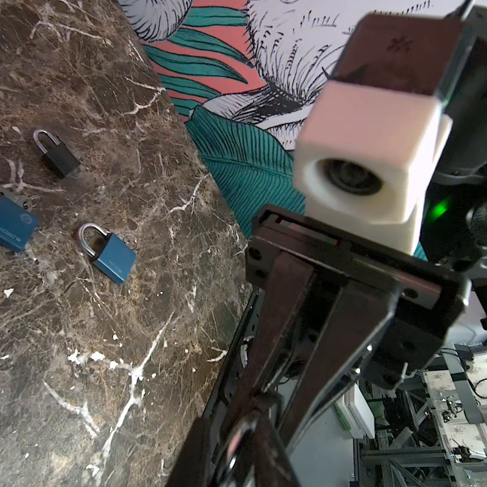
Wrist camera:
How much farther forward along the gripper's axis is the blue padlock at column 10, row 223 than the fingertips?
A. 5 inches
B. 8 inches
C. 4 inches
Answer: B
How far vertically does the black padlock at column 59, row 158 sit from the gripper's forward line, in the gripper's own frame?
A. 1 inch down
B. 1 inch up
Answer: B
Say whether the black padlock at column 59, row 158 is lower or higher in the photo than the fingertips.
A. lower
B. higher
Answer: B
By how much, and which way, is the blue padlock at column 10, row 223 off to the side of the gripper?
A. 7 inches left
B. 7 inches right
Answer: A
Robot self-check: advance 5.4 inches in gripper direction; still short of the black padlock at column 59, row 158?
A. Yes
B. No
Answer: A
